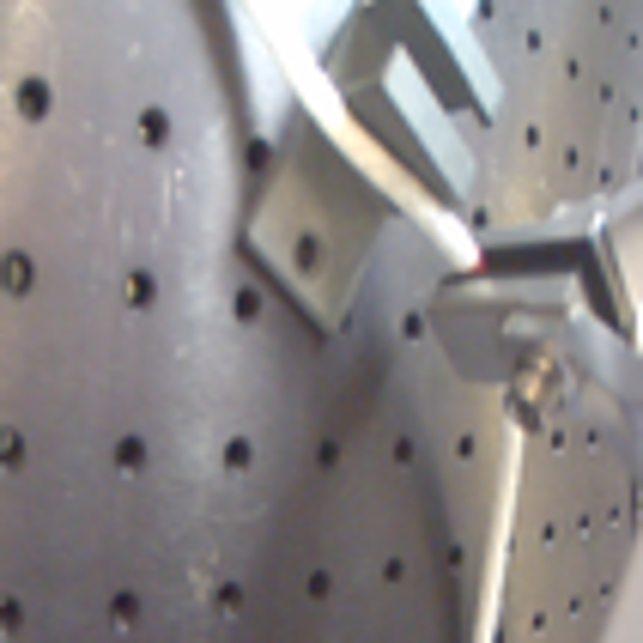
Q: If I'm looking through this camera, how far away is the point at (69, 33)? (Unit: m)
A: ~0.111 m
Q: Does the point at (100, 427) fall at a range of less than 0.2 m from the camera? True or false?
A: true
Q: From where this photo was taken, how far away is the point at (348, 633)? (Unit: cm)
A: ~15.9 cm
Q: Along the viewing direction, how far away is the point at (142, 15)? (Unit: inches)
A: ~4.7 in
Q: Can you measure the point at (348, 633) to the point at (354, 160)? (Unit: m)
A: ~0.090 m
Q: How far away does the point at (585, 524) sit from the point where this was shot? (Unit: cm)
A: ~22.8 cm
